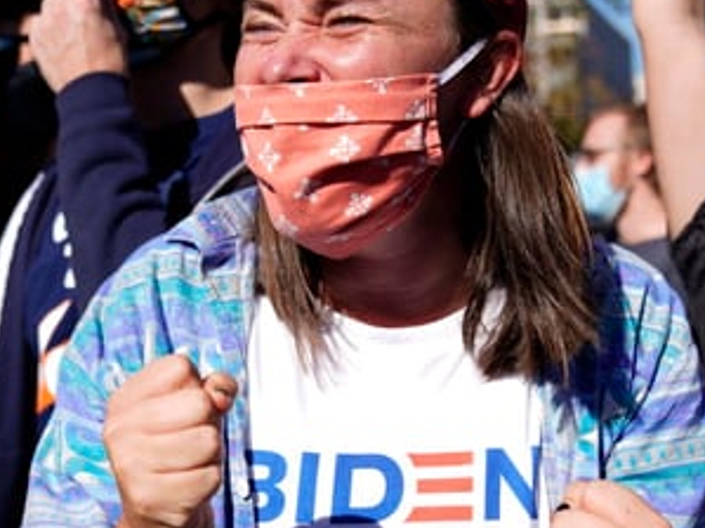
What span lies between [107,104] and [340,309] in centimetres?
69

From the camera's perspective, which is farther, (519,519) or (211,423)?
(519,519)

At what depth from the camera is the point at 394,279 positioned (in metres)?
1.76

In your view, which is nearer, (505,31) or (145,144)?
(505,31)

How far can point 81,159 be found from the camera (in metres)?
2.19

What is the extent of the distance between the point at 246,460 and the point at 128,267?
0.95 feet

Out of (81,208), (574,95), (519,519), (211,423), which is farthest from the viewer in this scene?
(574,95)

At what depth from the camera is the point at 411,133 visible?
1.68 m

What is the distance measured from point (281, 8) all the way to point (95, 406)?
0.54 metres

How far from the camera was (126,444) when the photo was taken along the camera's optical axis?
137cm

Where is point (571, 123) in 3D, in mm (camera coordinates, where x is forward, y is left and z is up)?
(14925, -2437, 1557)

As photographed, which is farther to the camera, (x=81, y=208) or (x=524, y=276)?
(x=81, y=208)

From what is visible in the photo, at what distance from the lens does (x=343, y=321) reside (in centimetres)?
174

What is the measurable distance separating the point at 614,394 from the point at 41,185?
1.23 metres

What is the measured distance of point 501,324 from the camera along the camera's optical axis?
169 cm

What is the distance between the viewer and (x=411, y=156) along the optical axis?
1.69m

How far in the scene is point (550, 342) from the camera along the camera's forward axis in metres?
1.66

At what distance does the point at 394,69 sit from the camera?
5.53 feet

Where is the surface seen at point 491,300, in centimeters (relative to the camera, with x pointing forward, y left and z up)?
(173, -18, -5)

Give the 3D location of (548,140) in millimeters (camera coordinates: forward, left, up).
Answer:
(1846, -269, 170)

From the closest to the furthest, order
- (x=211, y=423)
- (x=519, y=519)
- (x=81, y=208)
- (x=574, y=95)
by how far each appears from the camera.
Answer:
(x=211, y=423), (x=519, y=519), (x=81, y=208), (x=574, y=95)

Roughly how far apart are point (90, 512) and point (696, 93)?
1431mm

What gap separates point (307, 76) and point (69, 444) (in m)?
0.53
